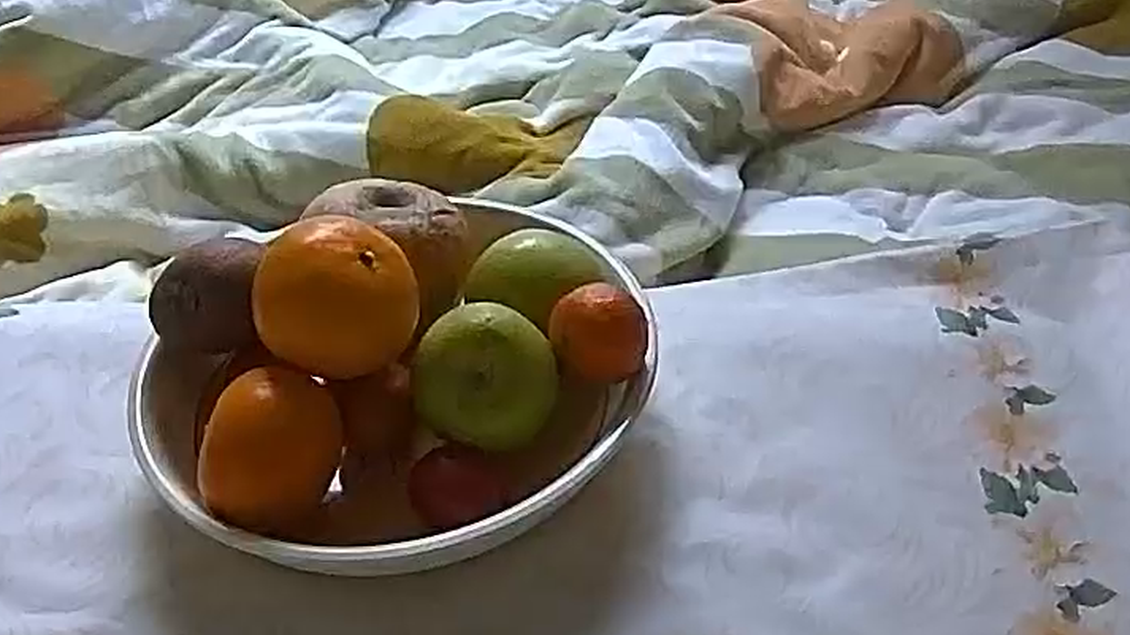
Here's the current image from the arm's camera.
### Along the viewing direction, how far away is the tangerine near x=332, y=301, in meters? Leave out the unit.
0.376

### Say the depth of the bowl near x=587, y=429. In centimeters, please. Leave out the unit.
41.2

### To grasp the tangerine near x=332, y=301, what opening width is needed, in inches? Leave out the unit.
2.2

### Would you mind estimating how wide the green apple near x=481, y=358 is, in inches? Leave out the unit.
2.0

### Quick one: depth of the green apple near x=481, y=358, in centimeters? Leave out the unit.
39.1

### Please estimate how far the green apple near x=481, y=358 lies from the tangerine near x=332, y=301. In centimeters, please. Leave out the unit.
5.3

